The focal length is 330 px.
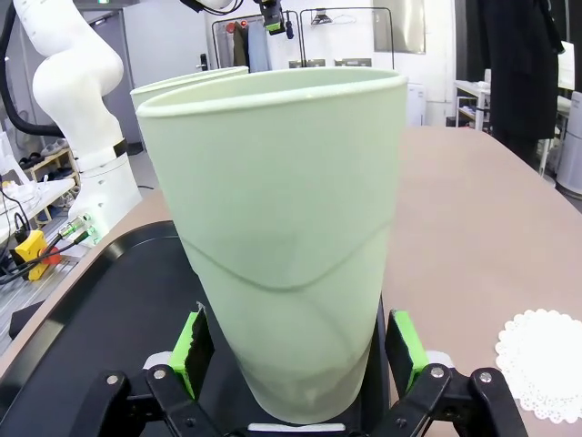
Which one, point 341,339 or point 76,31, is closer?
point 341,339

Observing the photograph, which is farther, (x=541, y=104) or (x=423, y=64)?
(x=423, y=64)

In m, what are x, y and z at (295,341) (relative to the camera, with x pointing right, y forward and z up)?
(0.000, 0.101, -0.037)

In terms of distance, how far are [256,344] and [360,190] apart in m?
0.064

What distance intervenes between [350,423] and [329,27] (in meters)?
3.821

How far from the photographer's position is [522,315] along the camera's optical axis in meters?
0.195

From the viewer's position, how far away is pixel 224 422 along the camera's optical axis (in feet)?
0.506

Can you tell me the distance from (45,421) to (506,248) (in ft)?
1.293

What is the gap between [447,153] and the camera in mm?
492

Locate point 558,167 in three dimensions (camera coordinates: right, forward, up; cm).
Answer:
(228.2, 217.4, 52.2)

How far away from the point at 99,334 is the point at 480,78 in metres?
4.124

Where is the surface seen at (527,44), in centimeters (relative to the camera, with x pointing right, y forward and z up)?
(123.1, 123.6, 96.9)

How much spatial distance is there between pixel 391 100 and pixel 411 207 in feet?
0.990

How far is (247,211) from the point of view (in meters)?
0.073

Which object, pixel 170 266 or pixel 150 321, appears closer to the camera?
pixel 150 321

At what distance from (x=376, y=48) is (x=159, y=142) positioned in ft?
12.667

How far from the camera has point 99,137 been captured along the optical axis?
51.2 cm

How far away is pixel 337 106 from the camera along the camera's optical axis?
0.061 m

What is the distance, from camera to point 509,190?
0.365 metres

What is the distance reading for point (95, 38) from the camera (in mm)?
477

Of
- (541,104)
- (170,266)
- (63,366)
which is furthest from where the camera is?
(541,104)

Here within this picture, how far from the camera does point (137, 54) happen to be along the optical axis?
133.82 inches

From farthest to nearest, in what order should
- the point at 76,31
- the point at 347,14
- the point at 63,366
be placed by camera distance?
1. the point at 347,14
2. the point at 76,31
3. the point at 63,366
